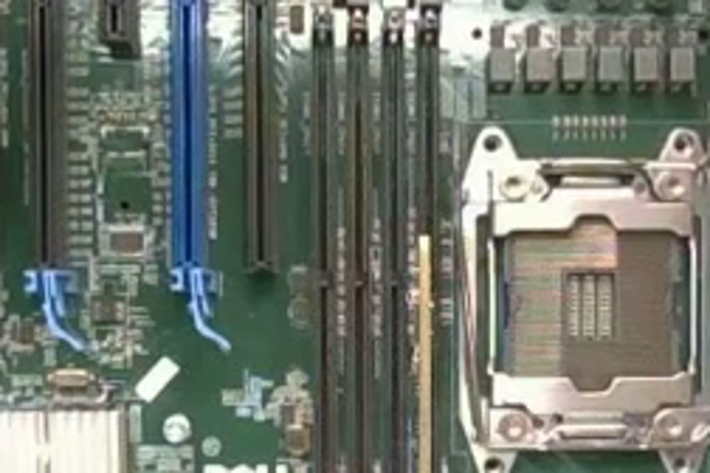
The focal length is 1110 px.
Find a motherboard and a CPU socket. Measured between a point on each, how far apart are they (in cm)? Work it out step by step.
Motherboard: at (384, 125), depth ≈ 32.3 cm
CPU socket: at (590, 263), depth ≈ 32.5 cm
Offset in the image plane ≈ 7.2 cm
Depth offset = 32.5 - 32.3 = 0.2 cm
Total distance = √(offset in the image plane² + depth offset²) = √(7.2² + 0.2²) = 7.2 cm
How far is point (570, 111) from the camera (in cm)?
32.5
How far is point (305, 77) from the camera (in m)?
0.324
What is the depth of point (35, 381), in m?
0.327
